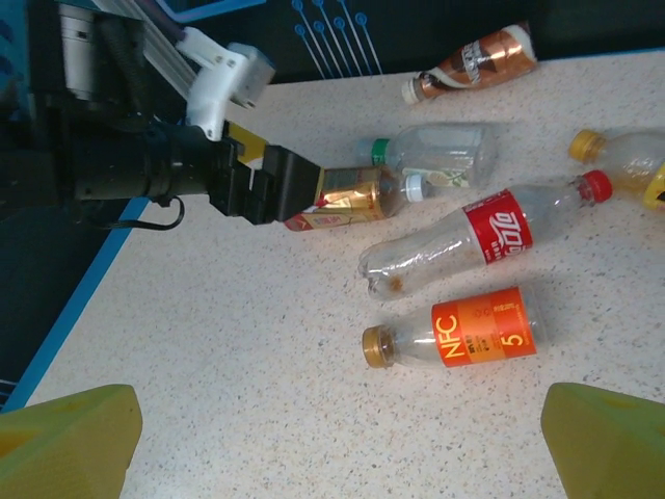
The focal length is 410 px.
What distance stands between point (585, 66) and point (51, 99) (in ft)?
1.777

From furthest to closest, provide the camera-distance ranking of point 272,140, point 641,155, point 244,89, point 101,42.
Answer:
point 272,140 → point 641,155 → point 244,89 → point 101,42

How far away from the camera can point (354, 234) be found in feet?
1.665

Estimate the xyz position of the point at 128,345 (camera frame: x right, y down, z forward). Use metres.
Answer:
(-0.300, 0.134, 0.589)

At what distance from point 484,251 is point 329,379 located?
20.6cm

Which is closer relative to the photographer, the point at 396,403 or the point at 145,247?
the point at 396,403

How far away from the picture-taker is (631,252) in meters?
0.365

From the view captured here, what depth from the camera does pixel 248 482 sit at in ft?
1.363

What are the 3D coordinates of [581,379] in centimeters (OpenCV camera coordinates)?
(20.7, 10.5, 33.6)

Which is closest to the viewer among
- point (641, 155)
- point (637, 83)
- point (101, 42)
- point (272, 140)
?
point (101, 42)

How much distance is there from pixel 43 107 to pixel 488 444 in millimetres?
404

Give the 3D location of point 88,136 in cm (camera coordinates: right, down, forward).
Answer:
(-15.8, -7.5, 25.9)

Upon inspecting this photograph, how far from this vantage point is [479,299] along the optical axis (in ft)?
1.138

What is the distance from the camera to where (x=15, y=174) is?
0.230 metres

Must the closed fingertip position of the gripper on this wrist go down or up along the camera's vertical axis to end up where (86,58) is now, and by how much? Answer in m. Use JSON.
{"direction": "up", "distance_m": 0.150}

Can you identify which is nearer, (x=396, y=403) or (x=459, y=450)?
(x=459, y=450)

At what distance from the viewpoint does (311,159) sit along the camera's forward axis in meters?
0.608

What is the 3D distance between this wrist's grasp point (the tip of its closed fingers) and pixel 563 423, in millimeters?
48

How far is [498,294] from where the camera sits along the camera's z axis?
0.342 meters

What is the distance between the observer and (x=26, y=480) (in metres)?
0.061

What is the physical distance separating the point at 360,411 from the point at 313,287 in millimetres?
158

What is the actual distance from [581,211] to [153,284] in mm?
581

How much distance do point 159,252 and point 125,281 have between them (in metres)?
0.076

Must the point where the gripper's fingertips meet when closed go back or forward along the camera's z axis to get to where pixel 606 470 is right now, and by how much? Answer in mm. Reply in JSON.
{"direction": "back", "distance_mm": 20}

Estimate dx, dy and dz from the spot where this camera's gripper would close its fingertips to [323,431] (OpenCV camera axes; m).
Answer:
(-0.012, 0.145, 0.315)

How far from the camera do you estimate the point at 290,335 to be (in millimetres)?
479

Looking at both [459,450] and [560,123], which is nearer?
[459,450]
